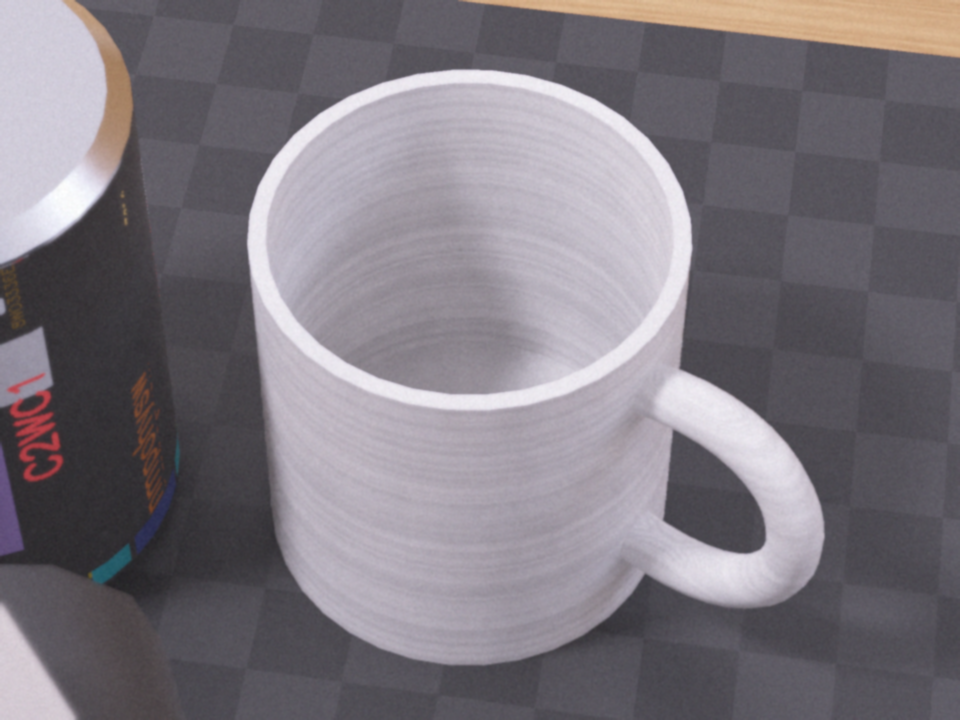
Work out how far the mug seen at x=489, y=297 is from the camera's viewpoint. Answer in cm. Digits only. 56.0
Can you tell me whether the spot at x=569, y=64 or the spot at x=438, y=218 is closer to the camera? spot at x=438, y=218
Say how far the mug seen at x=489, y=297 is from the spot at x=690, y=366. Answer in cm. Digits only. 4.5
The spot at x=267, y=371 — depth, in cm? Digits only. 49.7
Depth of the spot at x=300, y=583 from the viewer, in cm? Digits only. 53.9
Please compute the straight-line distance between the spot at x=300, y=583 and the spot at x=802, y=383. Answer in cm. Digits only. 11.2
